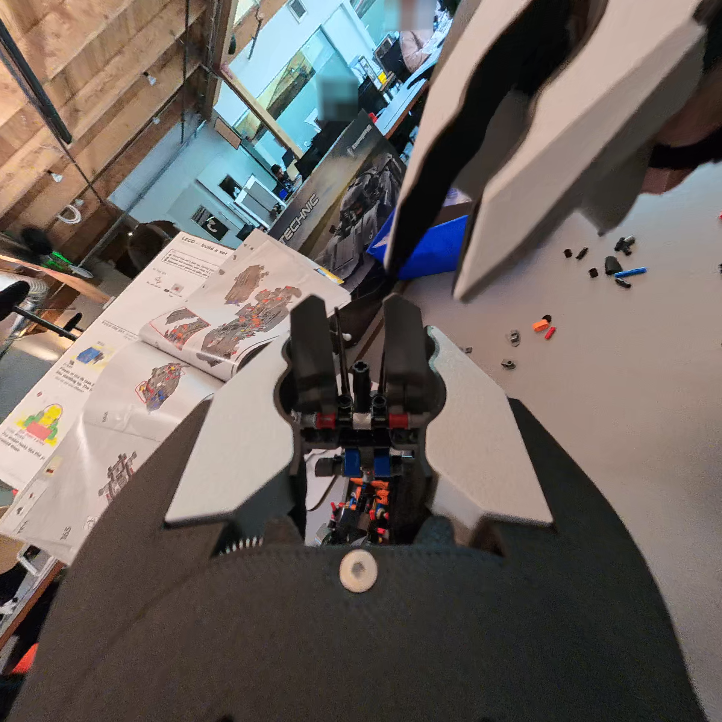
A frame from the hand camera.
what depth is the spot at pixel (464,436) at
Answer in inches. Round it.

3 in

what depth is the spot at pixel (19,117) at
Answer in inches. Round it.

136 in

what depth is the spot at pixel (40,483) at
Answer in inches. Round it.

14 in

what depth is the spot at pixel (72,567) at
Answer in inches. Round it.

2 in

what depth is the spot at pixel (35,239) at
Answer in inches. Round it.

178 in

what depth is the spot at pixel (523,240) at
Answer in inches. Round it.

3 in

